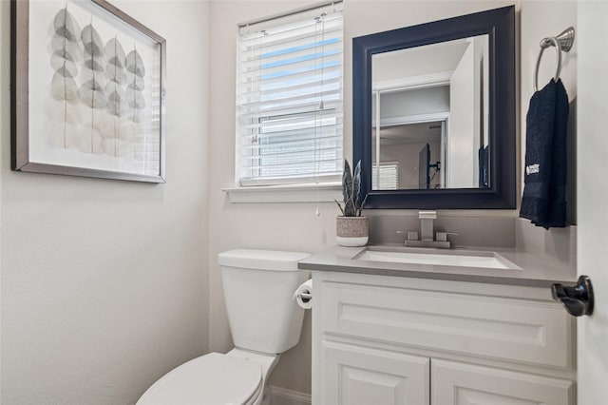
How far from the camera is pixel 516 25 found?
1.23 meters

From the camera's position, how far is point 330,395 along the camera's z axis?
95 cm

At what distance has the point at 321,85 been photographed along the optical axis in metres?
1.57

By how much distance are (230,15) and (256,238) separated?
124 cm

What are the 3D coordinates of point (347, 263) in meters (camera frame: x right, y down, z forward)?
(0.13, 0.18, 0.94)

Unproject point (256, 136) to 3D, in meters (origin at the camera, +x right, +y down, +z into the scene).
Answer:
(-0.26, -0.36, 1.72)

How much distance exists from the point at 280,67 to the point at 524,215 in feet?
4.29

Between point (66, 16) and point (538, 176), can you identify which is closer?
point (538, 176)

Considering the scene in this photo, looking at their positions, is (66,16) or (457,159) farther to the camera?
(457,159)

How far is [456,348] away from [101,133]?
1350 mm

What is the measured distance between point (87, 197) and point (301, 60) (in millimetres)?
1155

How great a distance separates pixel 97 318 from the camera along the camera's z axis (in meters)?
1.14

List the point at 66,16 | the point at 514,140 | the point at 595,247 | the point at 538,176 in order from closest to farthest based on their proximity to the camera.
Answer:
1. the point at 595,247
2. the point at 538,176
3. the point at 66,16
4. the point at 514,140

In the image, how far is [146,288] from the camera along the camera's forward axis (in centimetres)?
135

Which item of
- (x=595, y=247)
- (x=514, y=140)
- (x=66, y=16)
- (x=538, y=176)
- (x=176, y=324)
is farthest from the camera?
(x=176, y=324)

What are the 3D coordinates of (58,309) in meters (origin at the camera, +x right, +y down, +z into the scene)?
(-0.80, 0.35, 1.02)

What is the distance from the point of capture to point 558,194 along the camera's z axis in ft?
2.76

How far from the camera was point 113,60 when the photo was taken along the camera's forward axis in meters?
1.19

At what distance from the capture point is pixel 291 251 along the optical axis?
5.13ft

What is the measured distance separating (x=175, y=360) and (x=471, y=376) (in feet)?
4.22

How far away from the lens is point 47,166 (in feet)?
3.20

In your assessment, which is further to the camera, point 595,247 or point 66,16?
point 66,16

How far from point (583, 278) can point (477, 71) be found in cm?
102
